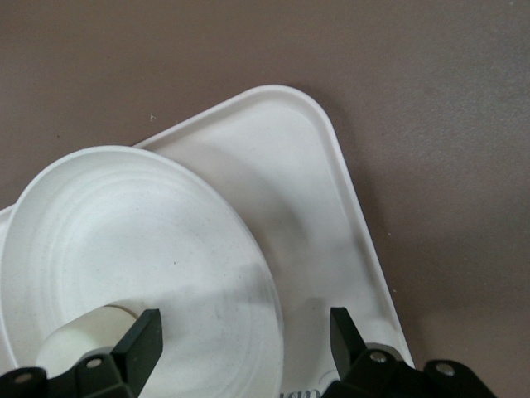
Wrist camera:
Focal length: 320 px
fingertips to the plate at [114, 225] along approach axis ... 54 mm.
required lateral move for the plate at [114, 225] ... Left.
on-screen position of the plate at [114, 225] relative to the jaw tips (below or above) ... Above.
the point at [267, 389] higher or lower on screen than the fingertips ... Lower.
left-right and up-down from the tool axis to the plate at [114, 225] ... 90 mm left; 37 mm up.
